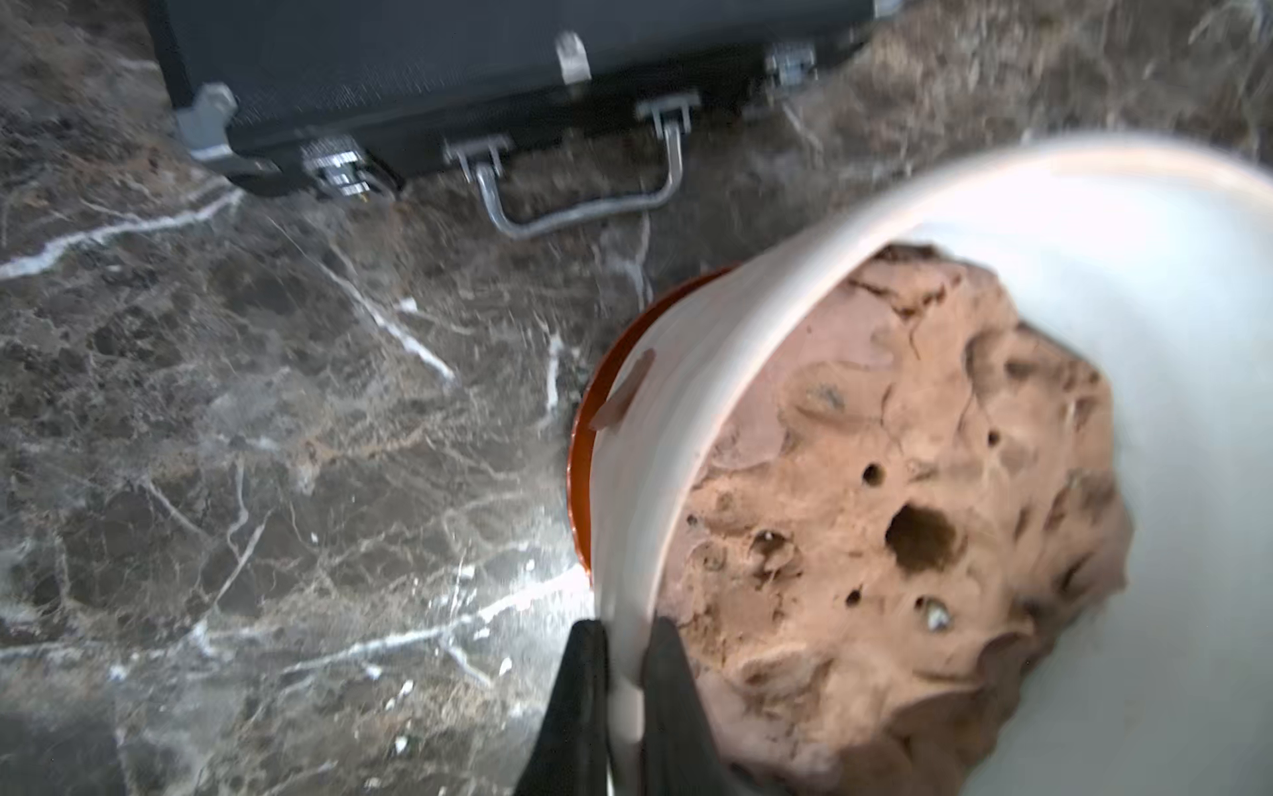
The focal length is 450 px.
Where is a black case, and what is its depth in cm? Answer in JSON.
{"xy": [320, 81], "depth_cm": 17.1}
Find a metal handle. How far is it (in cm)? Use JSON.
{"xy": [599, 208], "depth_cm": 24.0}
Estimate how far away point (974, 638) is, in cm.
14.7
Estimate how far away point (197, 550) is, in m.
0.23
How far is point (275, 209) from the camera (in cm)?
22.8
